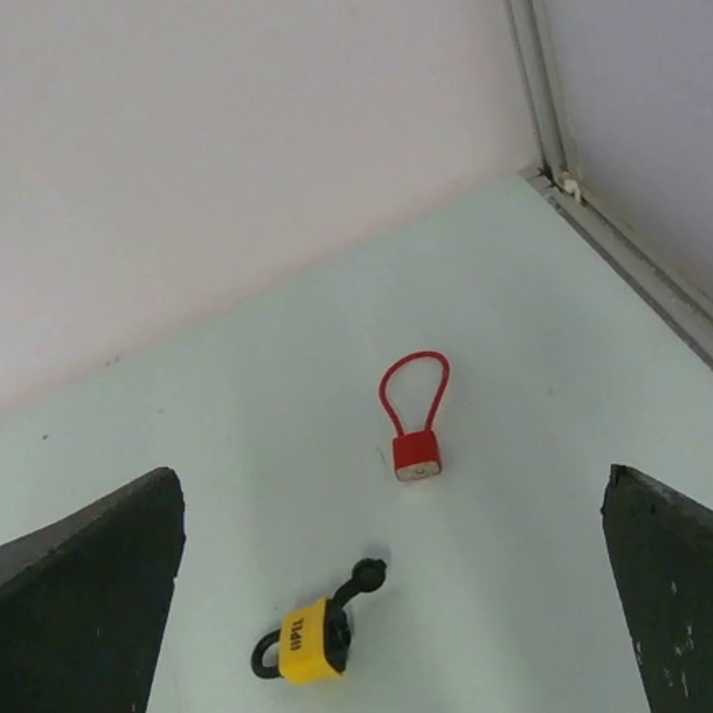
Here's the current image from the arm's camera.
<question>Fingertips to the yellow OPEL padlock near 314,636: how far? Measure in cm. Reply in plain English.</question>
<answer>Measured from the fingertips, the yellow OPEL padlock near 314,636 is 31.9 cm away.</answer>
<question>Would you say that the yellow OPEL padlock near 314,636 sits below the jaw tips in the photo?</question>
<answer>Yes.</answer>
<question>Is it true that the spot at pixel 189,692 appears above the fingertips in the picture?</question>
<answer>No.</answer>
